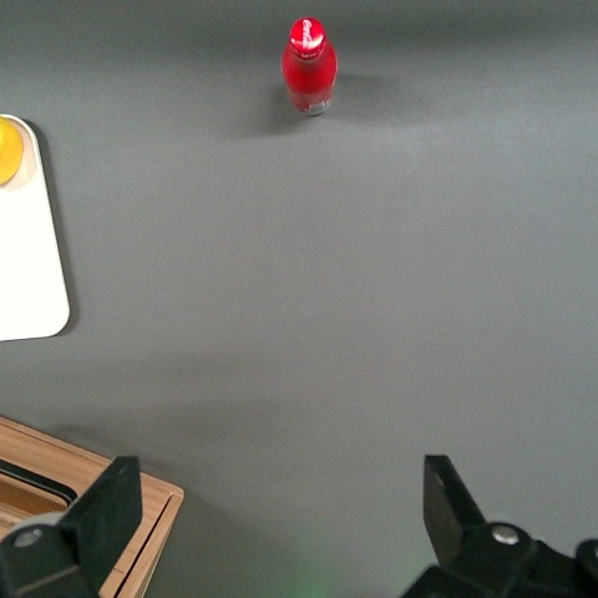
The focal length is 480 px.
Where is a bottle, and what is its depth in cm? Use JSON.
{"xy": [308, 56], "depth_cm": 41.6}
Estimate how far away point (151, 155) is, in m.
0.564
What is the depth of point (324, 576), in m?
0.655
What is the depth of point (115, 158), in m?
0.565
